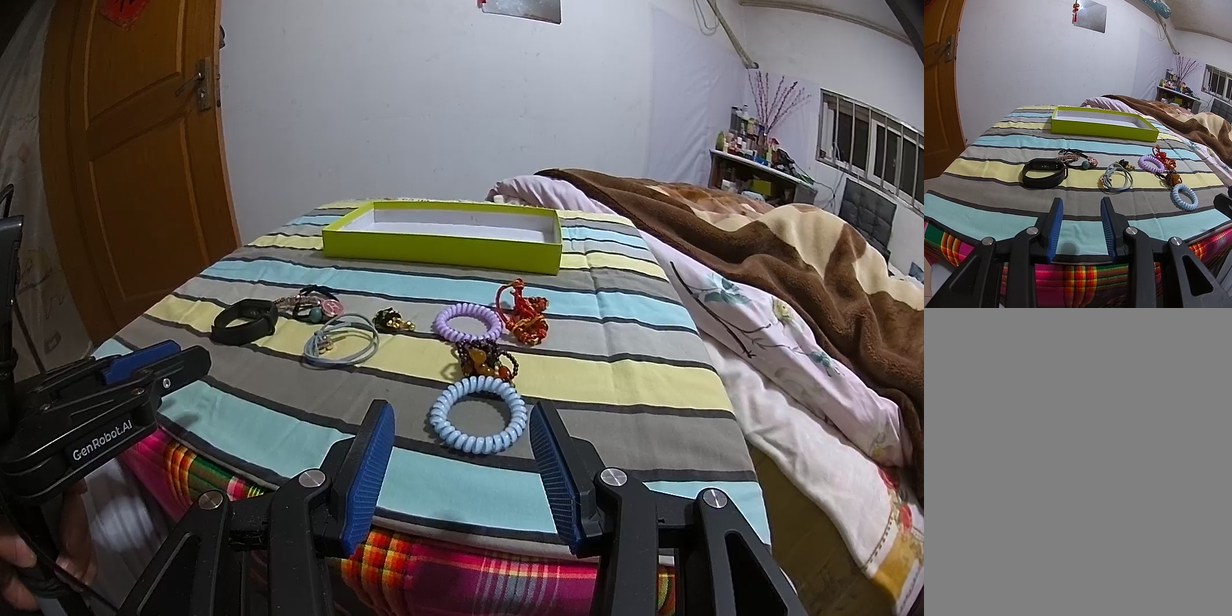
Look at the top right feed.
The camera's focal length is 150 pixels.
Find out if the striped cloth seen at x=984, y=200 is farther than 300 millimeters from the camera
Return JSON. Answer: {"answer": false}
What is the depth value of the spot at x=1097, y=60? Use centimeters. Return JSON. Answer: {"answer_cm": 142.5}
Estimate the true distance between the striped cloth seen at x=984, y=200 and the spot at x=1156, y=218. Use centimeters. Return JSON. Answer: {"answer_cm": 22.0}
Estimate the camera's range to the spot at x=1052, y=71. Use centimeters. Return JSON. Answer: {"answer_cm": 127.1}
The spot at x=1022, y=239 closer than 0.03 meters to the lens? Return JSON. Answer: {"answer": false}
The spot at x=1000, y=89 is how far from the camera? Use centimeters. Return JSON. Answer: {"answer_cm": 111.1}
